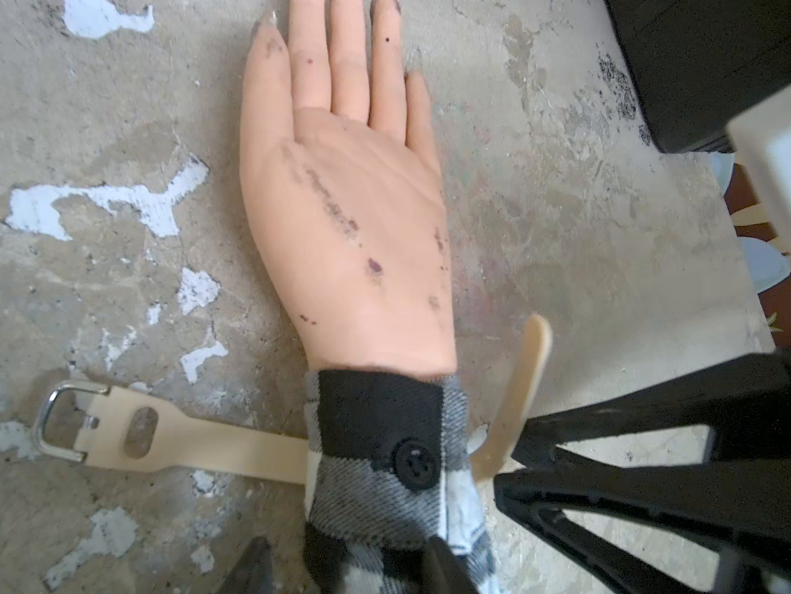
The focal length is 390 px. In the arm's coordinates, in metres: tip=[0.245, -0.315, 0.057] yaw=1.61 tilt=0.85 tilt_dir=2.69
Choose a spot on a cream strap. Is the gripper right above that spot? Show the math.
Cream strap: at (216, 446)
Going straight down, the gripper lands at: (349, 561)
Offset right in the picture ≈ -0.025 m
Offset up in the picture ≈ 0.026 m
Picture right, in the arm's axes = (cos(yaw), sin(yaw)) = (cos(1.61), sin(1.61)) = (-0.039, 0.999)
Picture up, in the arm's axes = (-sin(yaw), cos(yaw)) = (-0.999, -0.039)
Move = offset right × picture right + offset up × picture up = -0.025 × (-0.039, 0.999) + 0.026 × (-0.999, -0.039) = (-0.025, -0.026) m
Target = tip + move = (0.245, -0.315) + (-0.025, -0.026) = (0.220, -0.341) m
Distance to move = √((-0.025)² + (-0.026)²) = 0.036 m
Lined up (within 0.02 m)? 0.036 ≥ 0.02, so no
